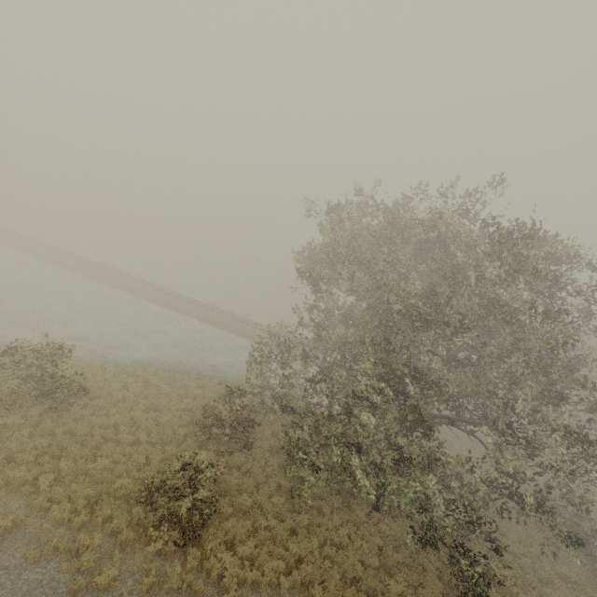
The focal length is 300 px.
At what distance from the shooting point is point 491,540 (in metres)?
9.78

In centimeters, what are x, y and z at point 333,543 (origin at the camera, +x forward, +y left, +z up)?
(1263, -148, -1036)

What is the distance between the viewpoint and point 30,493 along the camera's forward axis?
10234 mm

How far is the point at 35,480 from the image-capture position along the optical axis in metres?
10.7

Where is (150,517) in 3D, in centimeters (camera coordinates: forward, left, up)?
(1060, 525, -777)

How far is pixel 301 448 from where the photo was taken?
43.5 feet

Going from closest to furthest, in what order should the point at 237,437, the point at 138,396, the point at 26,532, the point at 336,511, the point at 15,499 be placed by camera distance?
the point at 26,532, the point at 15,499, the point at 336,511, the point at 237,437, the point at 138,396

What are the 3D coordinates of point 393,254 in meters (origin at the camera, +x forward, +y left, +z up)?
(12.79, -4.06, 1.90)

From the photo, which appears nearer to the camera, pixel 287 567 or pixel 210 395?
pixel 287 567

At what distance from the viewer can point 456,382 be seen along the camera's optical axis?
12.6m

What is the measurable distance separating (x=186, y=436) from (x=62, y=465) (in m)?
5.43

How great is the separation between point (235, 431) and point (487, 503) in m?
12.5

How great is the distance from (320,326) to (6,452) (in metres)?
13.6

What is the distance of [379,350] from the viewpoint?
11.5m

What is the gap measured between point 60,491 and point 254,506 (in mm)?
7221

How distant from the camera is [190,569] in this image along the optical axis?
968 centimetres

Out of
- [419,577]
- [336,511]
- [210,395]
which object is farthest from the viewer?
[210,395]

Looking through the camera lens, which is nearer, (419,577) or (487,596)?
(487,596)

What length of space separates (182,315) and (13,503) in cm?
2474

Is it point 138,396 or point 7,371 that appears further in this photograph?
point 138,396

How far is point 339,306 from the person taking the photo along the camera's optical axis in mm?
16016

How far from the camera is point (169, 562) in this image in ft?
31.7
